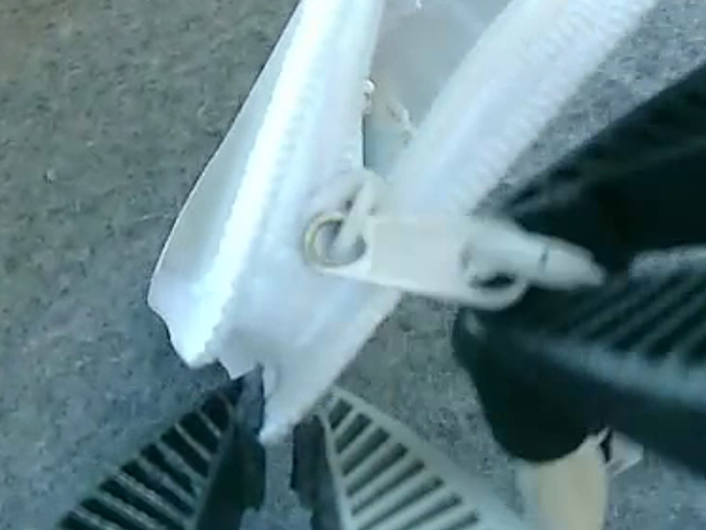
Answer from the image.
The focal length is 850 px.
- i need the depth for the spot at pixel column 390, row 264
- 0.115 metres.
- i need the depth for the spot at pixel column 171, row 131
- 0.313 metres.
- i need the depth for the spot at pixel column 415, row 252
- 0.115 metres.
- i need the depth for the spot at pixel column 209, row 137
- 0.307 metres.
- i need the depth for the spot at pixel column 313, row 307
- 0.121 metres.
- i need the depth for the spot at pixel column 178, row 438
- 0.114 metres.
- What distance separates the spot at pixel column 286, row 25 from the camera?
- 0.320 metres.
